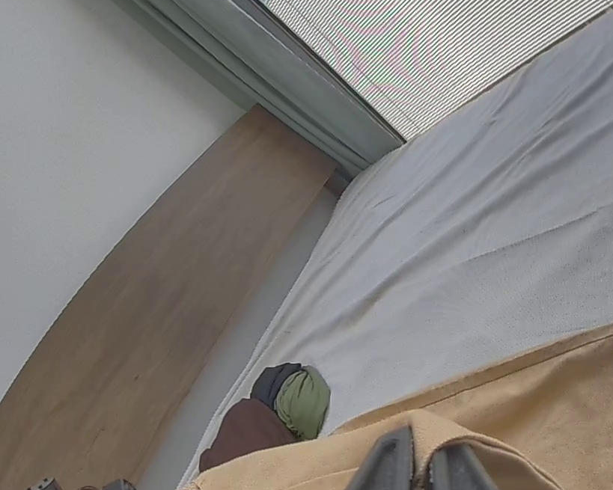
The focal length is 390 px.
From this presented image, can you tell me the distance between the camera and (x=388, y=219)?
34.62 inches

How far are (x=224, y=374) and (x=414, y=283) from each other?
0.71 metres

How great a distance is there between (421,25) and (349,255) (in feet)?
2.42

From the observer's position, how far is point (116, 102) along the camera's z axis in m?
1.26

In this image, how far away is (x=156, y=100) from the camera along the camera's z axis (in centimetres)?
133.2

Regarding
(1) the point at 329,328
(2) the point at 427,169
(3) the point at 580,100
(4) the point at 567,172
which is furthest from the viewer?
(2) the point at 427,169

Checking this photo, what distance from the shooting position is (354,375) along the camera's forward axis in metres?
0.58

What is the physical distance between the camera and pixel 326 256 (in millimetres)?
1089

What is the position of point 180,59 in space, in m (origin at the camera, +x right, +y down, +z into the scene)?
(-0.513, -0.696, 1.427)

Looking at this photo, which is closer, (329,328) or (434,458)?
(434,458)

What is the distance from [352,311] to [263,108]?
100.2 cm

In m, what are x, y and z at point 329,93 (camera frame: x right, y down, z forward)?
(0.063, -0.511, 1.270)

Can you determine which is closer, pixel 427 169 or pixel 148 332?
pixel 427 169

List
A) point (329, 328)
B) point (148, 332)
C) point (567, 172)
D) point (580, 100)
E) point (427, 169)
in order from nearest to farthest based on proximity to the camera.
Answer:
point (567, 172), point (580, 100), point (329, 328), point (427, 169), point (148, 332)

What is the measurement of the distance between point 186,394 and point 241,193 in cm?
63.7

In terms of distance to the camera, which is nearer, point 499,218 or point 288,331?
point 499,218

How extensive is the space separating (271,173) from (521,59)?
905mm

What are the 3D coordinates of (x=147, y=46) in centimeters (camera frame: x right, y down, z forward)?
(-63.6, -72.9, 138.0)

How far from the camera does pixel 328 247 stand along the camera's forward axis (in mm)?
1142

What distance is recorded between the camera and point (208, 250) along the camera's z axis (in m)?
1.20

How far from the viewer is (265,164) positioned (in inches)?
53.96

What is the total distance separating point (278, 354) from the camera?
89.6 centimetres

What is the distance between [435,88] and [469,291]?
0.94m
